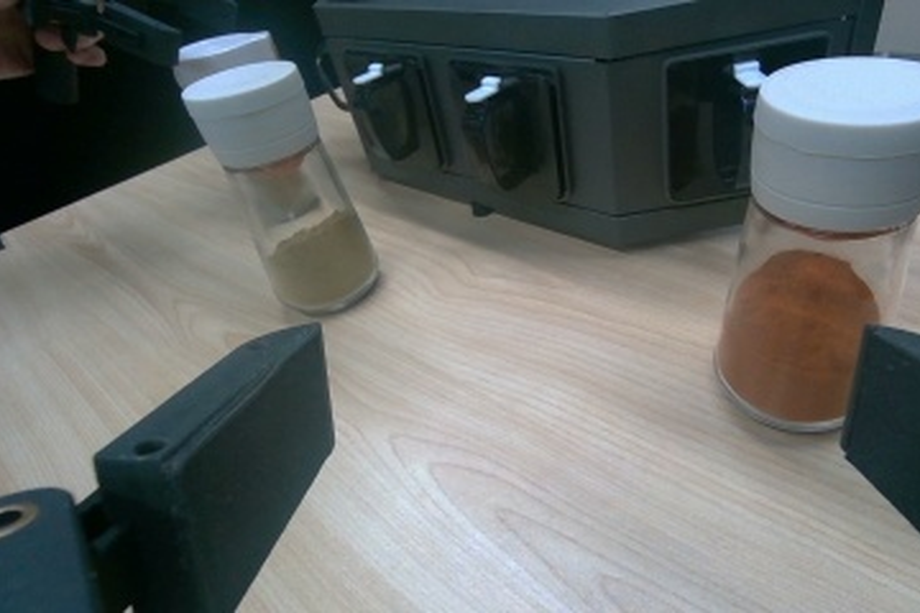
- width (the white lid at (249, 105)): 5.6 cm
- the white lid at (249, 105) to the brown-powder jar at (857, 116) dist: 26.9 cm
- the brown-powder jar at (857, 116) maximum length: 15.2 cm
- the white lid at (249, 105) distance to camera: 27.8 cm
